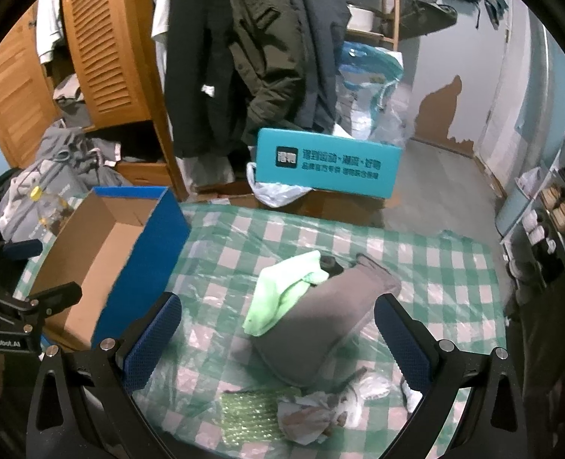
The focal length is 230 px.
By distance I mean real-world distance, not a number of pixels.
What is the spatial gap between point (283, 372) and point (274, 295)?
0.104 m

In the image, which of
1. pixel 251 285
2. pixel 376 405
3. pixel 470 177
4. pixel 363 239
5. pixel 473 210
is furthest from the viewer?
pixel 470 177

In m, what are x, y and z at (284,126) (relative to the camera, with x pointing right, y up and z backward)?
(0.006, 0.252, -0.528)

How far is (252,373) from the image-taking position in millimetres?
265

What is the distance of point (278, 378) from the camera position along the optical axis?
0.261 metres

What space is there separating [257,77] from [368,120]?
0.314 meters

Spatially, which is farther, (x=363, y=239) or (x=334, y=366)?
(x=363, y=239)

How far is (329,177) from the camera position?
0.532m

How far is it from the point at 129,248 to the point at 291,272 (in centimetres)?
33.5

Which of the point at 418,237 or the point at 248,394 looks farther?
the point at 418,237

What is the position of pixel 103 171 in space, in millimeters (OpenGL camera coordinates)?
(-839, 277, -823)

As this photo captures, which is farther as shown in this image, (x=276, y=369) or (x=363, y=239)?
(x=363, y=239)

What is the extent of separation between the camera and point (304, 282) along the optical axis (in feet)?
0.964

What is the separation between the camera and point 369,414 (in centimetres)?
21.7

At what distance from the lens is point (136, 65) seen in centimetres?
48.8

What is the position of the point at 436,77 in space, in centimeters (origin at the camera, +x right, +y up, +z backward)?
(98.2, 96.6, -97.9)

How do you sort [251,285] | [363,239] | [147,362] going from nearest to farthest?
[147,362] → [251,285] → [363,239]

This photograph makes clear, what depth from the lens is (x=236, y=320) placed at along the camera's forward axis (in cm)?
31.2

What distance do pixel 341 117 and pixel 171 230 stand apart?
443mm

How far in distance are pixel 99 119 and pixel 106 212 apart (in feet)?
2.088

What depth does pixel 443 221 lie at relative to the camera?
2.953 feet

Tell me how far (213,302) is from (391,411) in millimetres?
307

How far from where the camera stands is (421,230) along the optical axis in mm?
867
